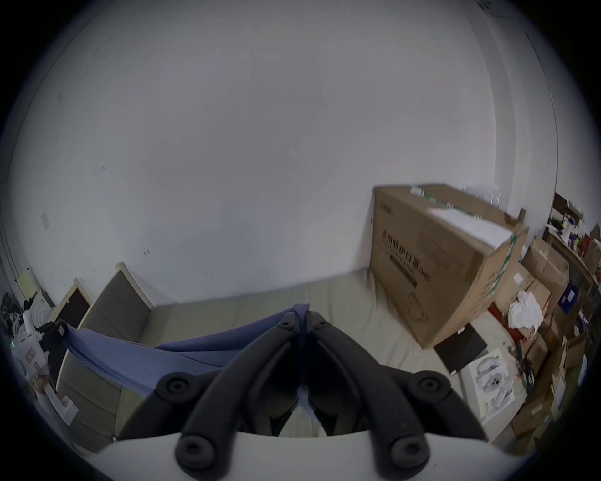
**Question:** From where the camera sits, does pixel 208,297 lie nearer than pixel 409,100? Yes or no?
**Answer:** no

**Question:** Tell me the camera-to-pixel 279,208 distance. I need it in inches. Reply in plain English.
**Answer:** Along the camera's viewing axis, pixel 279,208 is 30.3 inches out.

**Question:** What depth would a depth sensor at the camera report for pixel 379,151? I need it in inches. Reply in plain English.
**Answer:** Pixel 379,151 appears at a camera distance of 27.3 inches.

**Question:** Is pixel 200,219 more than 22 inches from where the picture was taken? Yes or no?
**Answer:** yes

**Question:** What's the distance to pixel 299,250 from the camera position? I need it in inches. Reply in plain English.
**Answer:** Pixel 299,250 sits 35.2 inches from the camera.

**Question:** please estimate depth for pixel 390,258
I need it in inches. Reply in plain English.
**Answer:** In camera coordinates, pixel 390,258 has a depth of 30.6 inches.

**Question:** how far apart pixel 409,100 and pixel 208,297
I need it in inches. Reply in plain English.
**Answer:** Pixel 409,100 and pixel 208,297 are 59.8 inches apart.

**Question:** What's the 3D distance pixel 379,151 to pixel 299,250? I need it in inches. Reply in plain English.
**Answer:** Between pixel 379,151 and pixel 299,250, the distance is 24.1 inches.

